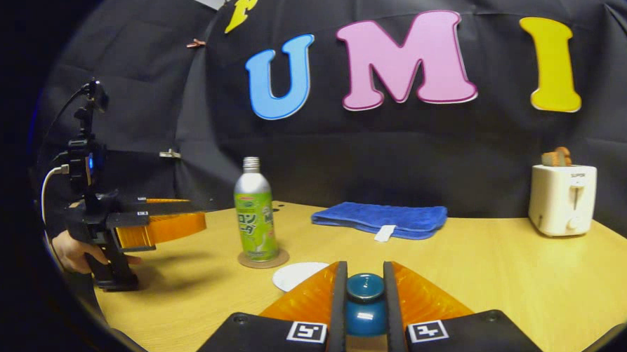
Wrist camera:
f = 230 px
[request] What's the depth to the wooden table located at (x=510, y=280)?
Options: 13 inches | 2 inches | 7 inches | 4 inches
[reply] 7 inches
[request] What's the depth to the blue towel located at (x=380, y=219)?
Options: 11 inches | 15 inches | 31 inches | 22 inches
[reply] 22 inches
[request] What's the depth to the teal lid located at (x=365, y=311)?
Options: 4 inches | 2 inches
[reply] 4 inches
